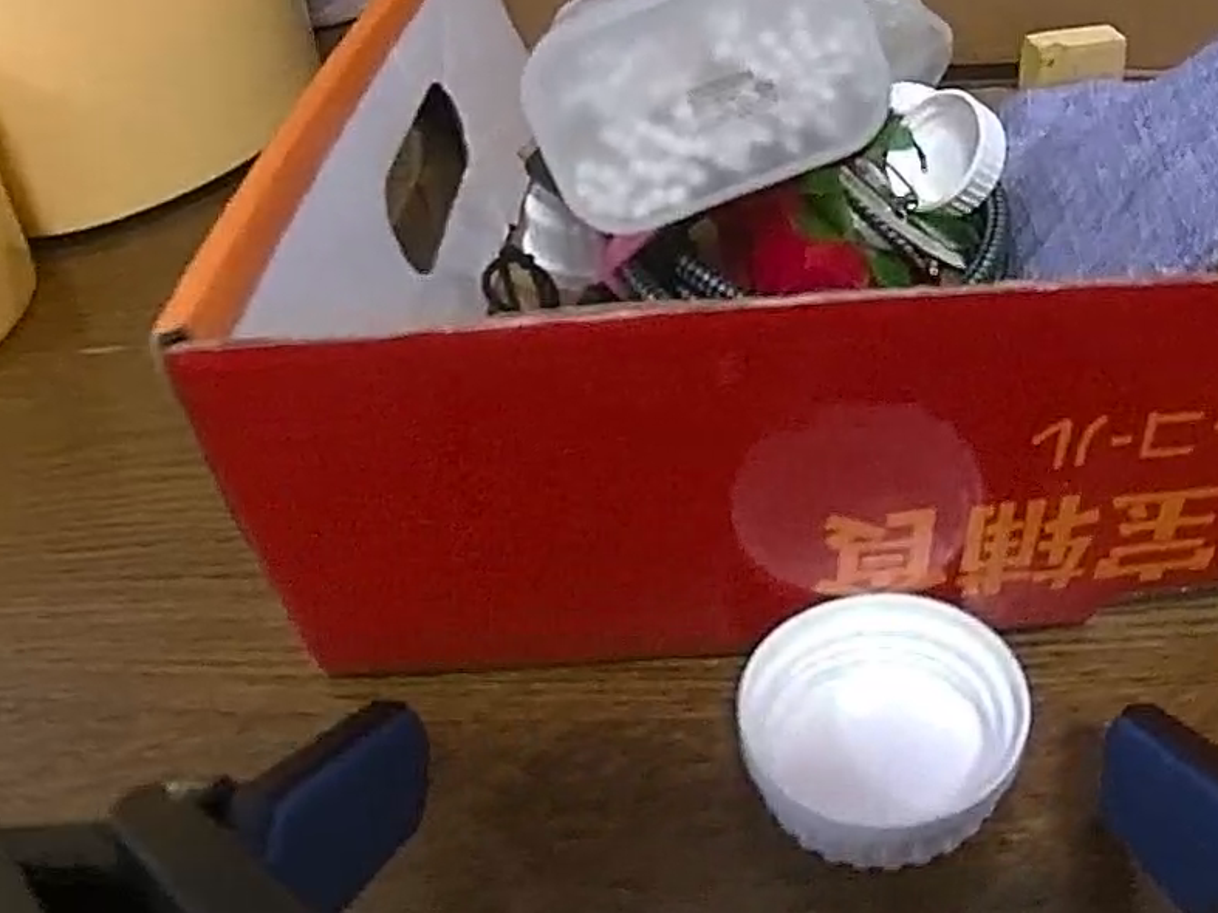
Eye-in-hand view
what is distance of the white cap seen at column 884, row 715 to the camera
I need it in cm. Somewhere near 15.7 cm.
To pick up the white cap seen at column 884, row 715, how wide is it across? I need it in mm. Looks like 40 mm.
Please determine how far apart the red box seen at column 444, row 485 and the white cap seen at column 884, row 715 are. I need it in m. 0.069 m or so.
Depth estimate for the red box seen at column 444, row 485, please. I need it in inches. It's 6.0 in away.
